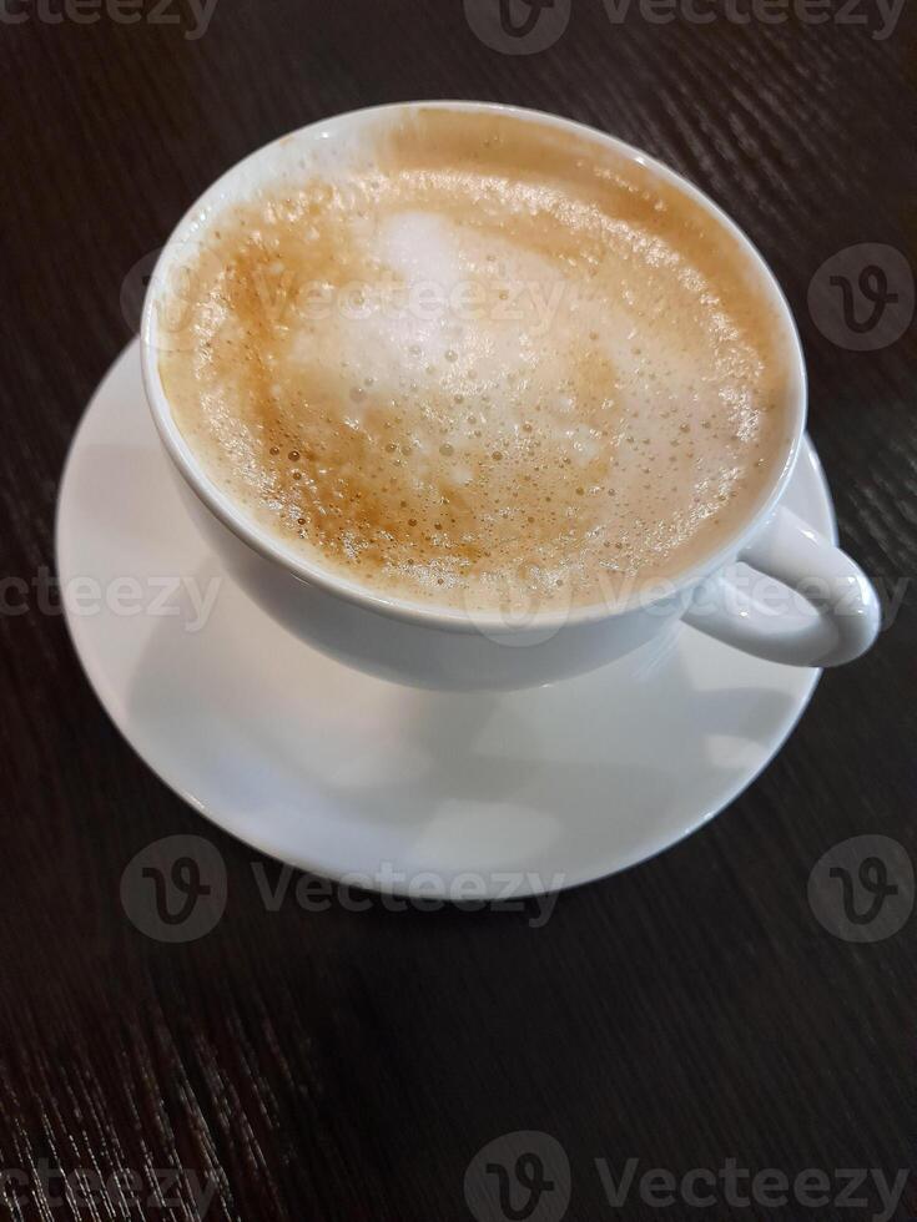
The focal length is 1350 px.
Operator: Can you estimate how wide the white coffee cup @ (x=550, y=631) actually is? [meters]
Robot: I'd put it at 0.092 m.
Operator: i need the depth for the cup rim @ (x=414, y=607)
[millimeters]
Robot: Somewhere near 210 mm.
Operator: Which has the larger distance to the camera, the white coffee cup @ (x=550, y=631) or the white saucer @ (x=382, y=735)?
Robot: The white saucer, I'd say.
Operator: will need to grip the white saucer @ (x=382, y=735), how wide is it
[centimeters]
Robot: It measures about 12.6 cm.
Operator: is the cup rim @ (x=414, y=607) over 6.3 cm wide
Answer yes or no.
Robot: yes
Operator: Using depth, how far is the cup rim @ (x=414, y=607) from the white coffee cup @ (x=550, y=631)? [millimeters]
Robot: It comes to 21 mm.
